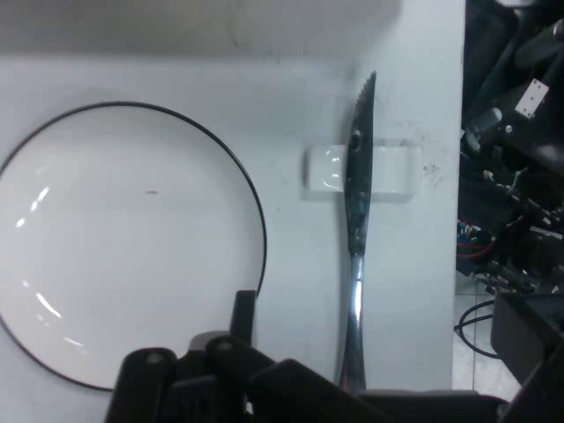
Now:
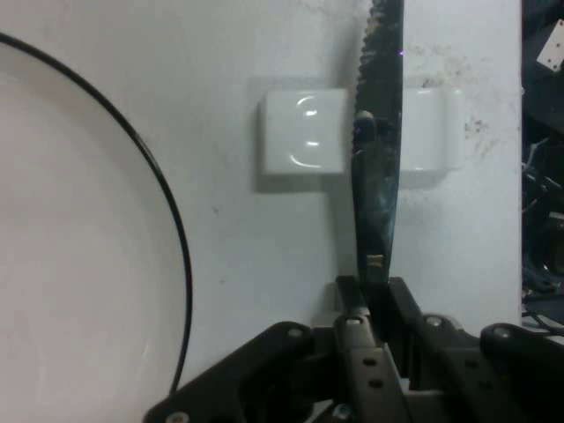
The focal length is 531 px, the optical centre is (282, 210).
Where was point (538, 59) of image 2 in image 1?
[516, 108]
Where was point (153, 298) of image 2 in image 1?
[242, 258]
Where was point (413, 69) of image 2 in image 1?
[395, 134]
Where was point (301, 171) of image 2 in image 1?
[328, 190]
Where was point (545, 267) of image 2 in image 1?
[524, 271]
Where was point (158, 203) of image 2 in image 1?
[247, 204]
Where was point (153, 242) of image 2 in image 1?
[243, 226]
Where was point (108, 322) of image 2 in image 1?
[216, 270]
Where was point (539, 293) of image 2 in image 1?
[520, 292]
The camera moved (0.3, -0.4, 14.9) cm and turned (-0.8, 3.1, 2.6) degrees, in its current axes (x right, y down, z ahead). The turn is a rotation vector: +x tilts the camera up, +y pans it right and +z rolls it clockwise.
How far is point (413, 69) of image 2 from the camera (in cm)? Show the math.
Match in image 1: (395, 134)
Lens distortion: small
Corrected for the turn = (395, 134) rotated by (0.8, -3.1, -2.6) degrees = (362, 123)
Shift in y = 123 - 69 = 54 px
Pixels from centre = 123 - 210 = -87 px
Depth = (focal length · move down - pixels from centre · move ahead) / shift = (531 · (-0.4) - (-87) · 14.9) / 54 = (-212.4 - (-1296.3)) / 54 = 1083.9 / 54 = 20.1 cm
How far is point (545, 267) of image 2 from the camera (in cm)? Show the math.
Match in image 1: (524, 271)
Lens distortion: small
Corrected for the turn = (524, 271) rotated by (0.8, -3.1, -2.6) degrees = (492, 252)
Shift in x = 492 - 545 = -53 px
Pixels from centre = 492 - 282 = 210 px
Depth = (focal length · move right - pixels from centre · move ahead) / shift = (531 · 0.3 - 210 · 14.9) / (-53) = (159.3 - 3129) / (-53) = -2969.7 / (-53) = 56.0 cm
